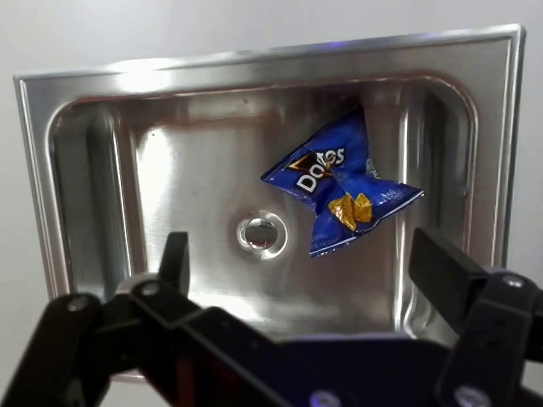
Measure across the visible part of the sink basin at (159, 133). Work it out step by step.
Actual span ≈ 47.7 cm
Edge pixels: (38, 221), (511, 177)
Span in the image = √((511 − 38)² + (221 − 177)²) = 475 px
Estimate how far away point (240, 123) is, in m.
0.51
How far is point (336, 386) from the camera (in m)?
0.07
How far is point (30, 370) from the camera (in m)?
0.08
